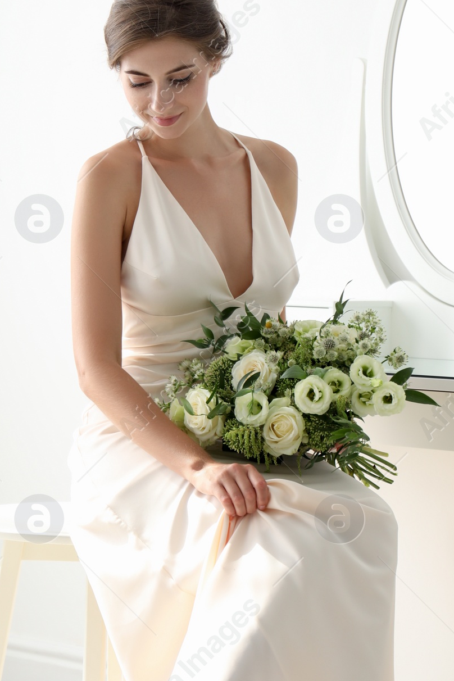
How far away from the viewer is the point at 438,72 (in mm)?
3228

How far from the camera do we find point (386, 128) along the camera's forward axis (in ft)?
10.8

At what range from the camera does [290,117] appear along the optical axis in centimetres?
351

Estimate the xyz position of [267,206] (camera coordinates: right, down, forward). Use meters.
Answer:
(0.08, -0.27, 2.72)

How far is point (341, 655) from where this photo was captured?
221 centimetres

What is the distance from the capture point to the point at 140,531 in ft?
7.77

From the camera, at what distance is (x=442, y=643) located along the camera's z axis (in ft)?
10.8

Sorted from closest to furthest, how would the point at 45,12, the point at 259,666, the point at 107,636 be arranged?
the point at 259,666 < the point at 107,636 < the point at 45,12

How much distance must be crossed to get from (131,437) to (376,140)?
4.00 ft

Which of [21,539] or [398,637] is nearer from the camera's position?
[21,539]

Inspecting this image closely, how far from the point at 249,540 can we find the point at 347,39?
1606mm

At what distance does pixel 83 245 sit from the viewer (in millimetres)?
2521

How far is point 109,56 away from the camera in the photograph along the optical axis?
2.51m

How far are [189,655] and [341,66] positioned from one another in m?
1.75

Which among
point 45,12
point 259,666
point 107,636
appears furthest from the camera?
point 45,12

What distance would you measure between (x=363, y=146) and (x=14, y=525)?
1342mm

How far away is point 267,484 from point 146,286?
0.48 meters

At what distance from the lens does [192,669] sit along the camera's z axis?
7.08ft

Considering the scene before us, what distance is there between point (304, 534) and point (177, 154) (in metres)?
0.85

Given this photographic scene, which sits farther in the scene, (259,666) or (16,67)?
(16,67)

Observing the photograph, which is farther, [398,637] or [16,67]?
[16,67]

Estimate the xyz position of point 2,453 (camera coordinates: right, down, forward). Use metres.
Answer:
(-0.68, 0.34, 4.08)

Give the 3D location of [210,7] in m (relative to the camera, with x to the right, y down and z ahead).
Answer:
(-0.03, -0.62, 2.53)
